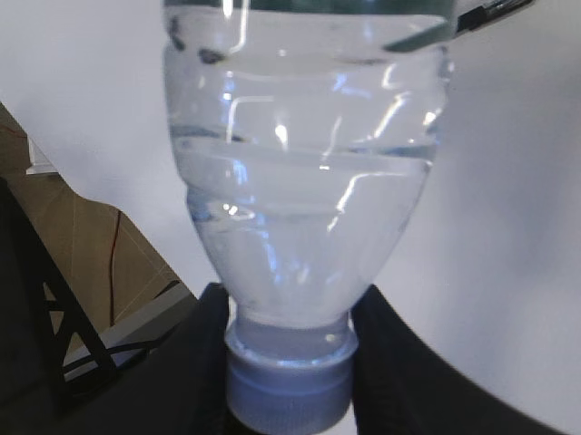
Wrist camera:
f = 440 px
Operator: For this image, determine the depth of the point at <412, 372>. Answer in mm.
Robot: The camera is 75 millimeters from the point at <412, 372>.
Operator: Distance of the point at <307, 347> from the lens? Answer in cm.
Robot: Its depth is about 9.0 centimeters.
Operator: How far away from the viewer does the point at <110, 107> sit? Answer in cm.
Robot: That's 43.7 centimeters.
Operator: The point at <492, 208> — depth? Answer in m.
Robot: Roughly 0.320 meters from the viewpoint.
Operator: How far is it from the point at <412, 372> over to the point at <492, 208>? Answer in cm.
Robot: Just about 27.6 centimeters.
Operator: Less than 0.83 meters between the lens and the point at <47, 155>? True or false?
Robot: True
